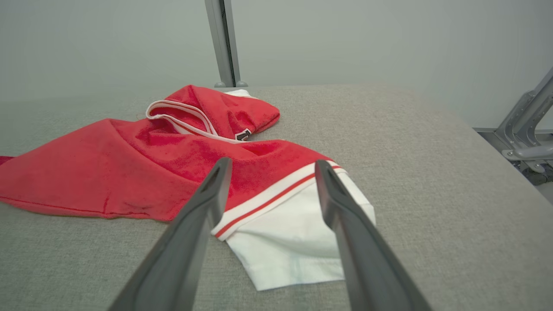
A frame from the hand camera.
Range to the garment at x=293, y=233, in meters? 0.161 m
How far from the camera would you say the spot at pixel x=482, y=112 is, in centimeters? 73.1 cm
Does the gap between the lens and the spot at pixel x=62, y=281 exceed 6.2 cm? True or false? true
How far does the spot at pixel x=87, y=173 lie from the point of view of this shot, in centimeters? 20.0 cm
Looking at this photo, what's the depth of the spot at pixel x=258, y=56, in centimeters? 62.9 cm
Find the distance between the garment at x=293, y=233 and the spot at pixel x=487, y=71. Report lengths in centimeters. 86.4 cm
